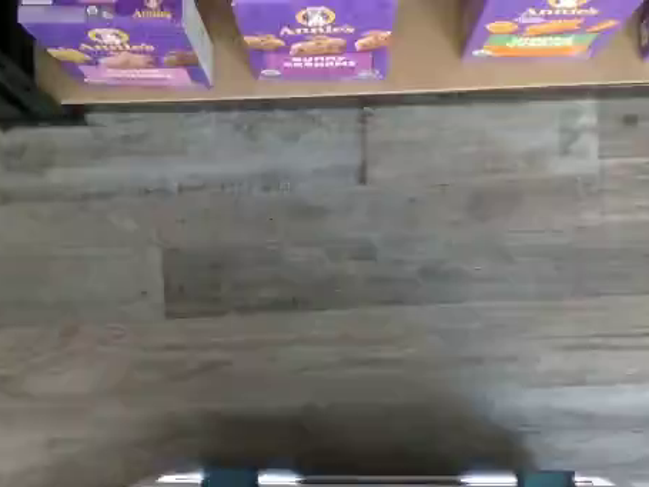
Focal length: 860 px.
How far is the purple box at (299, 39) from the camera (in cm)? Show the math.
Physical size ≈ 13.6 cm
Opposite edges: (244, 39), (390, 39)
Size in the image = 390 - 244 = 146 px
Distance from the camera = focal length · physical size / size in the image = 860 · 13.6 / 146 = 80.1 cm
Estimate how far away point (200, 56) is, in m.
0.830
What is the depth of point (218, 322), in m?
0.990
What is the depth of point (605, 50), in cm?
91.7
